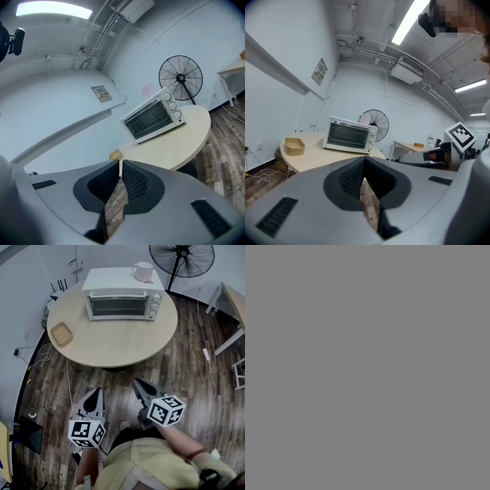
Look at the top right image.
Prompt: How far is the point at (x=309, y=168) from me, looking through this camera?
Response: 0.24 m.

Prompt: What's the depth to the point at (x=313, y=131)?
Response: 0.87 m.

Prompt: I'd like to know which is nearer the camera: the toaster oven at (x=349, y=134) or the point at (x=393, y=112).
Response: The toaster oven at (x=349, y=134).

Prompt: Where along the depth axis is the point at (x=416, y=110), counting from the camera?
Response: 2.47 m.

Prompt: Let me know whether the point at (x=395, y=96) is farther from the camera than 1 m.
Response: Yes.

